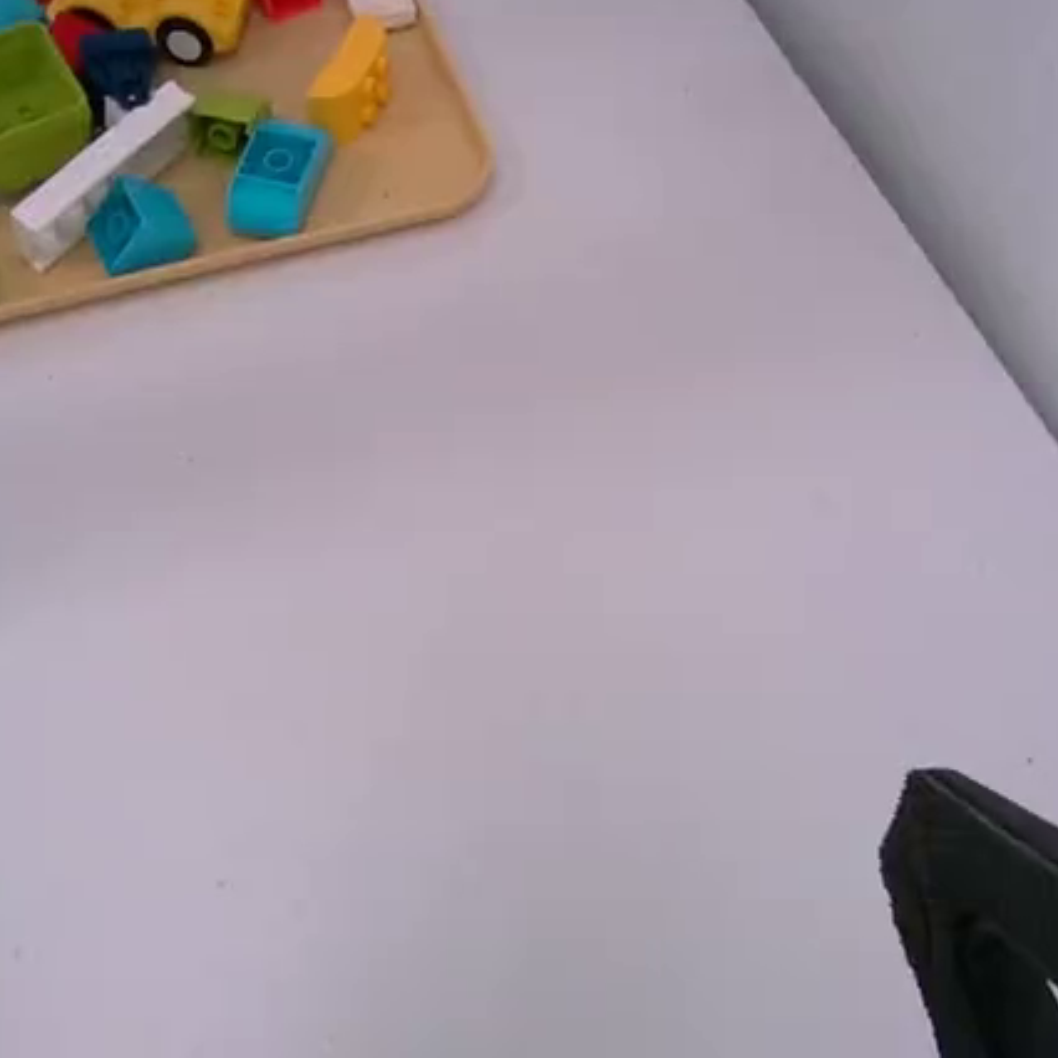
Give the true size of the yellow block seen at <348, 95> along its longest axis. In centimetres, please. Probably 5.2 cm.
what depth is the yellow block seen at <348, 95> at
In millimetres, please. Around 451 mm.
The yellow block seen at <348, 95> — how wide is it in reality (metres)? Around 0.033 m across.
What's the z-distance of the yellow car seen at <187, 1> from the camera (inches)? Approximately 19.1 in.
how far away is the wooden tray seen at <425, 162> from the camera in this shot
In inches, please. That's 18.5 in.
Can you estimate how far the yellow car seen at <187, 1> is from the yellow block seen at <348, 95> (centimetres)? About 10.9 cm, straight-line.
